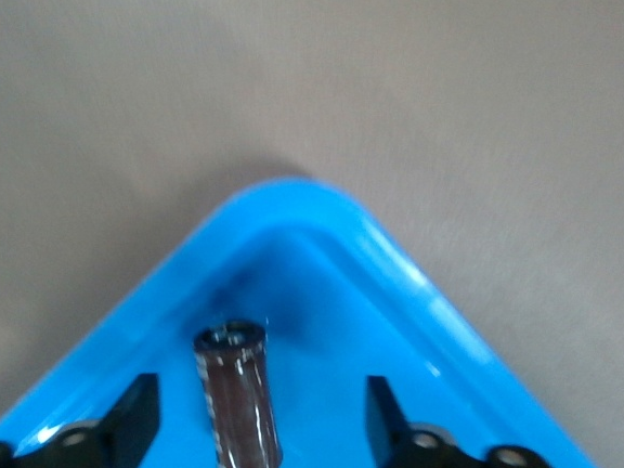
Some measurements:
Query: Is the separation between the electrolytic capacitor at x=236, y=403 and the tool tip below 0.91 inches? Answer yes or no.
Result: Yes.
